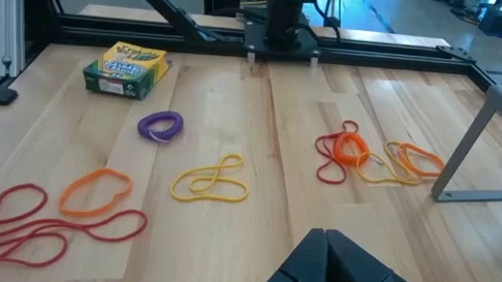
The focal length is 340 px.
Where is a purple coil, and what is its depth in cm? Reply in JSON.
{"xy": [163, 135], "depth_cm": 38.3}
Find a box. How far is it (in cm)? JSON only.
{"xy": [125, 73], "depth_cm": 43.1}
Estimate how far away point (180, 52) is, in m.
0.55
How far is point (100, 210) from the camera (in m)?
0.30
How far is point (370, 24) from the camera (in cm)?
327.9
